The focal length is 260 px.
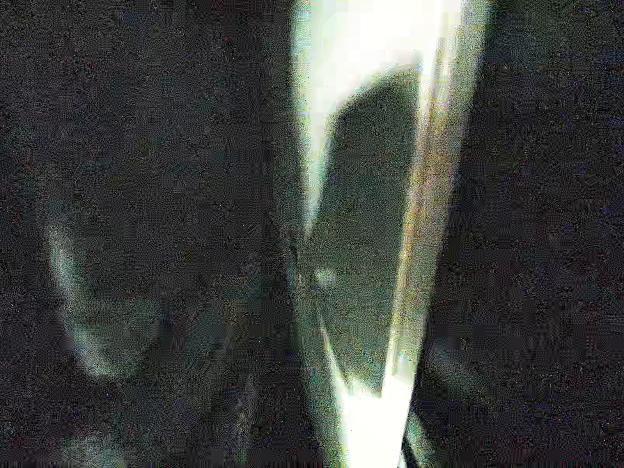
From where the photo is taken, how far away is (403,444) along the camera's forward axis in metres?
0.09

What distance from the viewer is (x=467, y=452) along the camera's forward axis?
0.06 m

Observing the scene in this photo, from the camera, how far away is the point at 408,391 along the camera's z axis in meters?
0.08

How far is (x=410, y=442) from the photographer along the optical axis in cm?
7.9

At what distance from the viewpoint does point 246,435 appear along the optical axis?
0.283 feet
